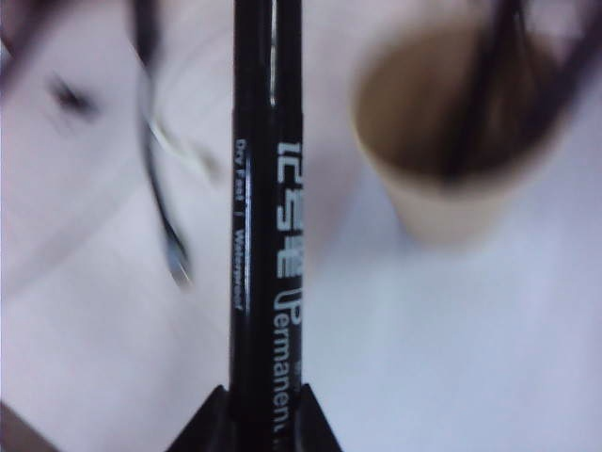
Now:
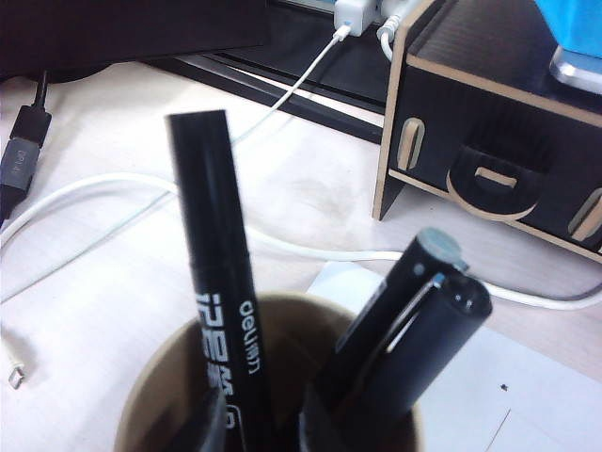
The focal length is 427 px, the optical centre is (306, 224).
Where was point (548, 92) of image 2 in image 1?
out of view
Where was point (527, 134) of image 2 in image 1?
out of view
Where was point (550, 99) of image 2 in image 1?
out of view
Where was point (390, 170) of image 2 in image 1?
out of view
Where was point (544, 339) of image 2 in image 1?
out of view
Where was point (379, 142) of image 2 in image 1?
out of view
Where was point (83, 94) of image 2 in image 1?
out of view
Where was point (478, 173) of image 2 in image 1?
out of view
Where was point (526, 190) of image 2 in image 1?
out of view
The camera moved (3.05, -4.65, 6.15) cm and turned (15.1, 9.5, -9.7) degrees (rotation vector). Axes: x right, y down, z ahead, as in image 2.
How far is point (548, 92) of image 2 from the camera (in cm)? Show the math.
Same point in image 1: out of view, so can't triangulate
Depth ≈ 15.6 cm
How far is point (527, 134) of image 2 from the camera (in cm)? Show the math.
Same point in image 1: out of view, so can't triangulate
Depth ≈ 16.9 cm
